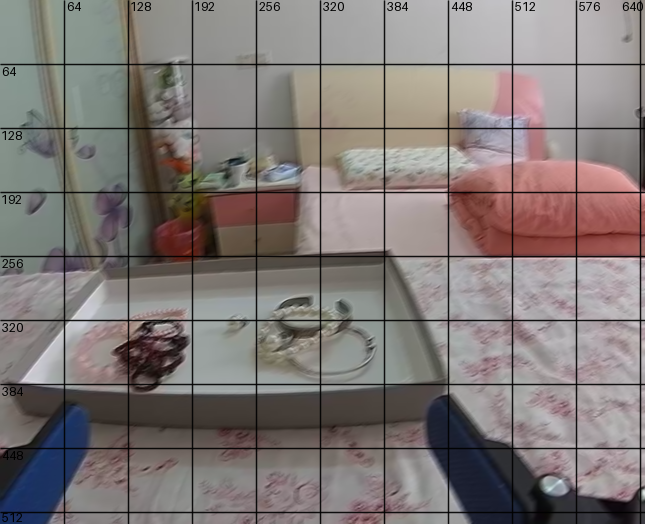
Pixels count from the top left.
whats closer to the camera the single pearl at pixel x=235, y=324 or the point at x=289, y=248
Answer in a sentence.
The single pearl at pixel x=235, y=324 is closer to the camera.
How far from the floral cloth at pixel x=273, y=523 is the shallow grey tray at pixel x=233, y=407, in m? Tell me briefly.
Just about 0.08 m.
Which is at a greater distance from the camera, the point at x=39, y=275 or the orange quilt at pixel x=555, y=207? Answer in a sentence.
My answer is the orange quilt at pixel x=555, y=207.
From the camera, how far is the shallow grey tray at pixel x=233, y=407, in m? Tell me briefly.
Estimated at 0.24 m.
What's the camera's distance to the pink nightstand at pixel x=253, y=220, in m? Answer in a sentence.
I'd estimate 2.05 m.
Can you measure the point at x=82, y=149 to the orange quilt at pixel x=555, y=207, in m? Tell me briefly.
1.81 m or so.
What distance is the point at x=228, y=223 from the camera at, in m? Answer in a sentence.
That's 2.06 m.
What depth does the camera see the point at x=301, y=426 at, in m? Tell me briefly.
0.25 m.
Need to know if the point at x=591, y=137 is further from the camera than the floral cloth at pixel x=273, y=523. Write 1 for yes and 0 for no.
1
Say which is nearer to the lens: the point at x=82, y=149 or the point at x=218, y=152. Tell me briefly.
The point at x=82, y=149, by the look of it.
